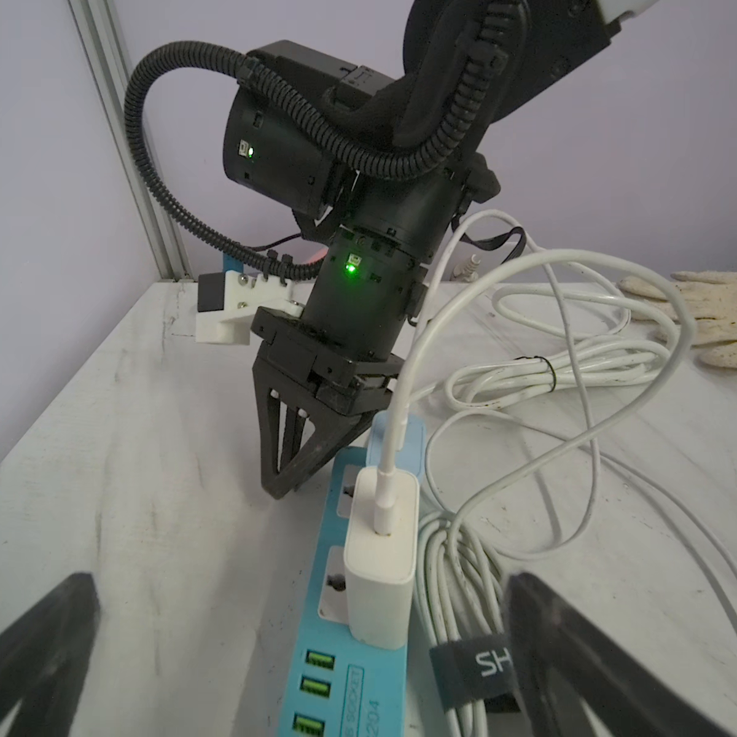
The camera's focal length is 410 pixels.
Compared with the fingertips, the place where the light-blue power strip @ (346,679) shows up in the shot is lower.
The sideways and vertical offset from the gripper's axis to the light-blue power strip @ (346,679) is 1.5 cm to the right and 9.9 cm down.
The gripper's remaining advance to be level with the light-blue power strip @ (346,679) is 3.5 cm.
